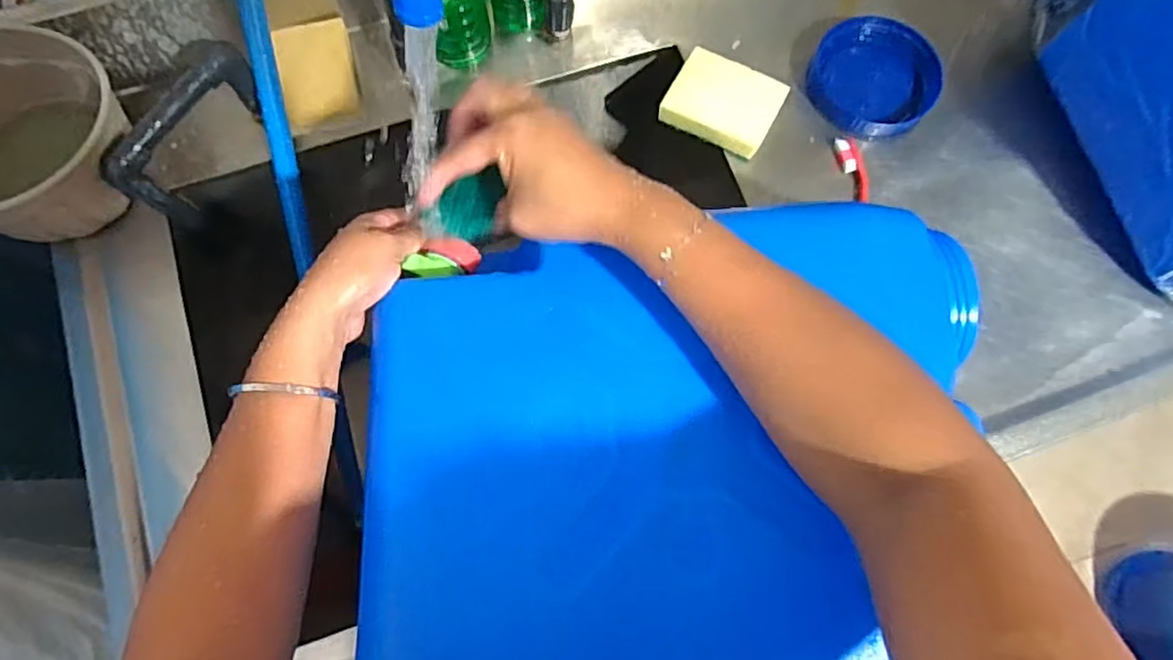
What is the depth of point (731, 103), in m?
0.60
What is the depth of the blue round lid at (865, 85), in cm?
63.6
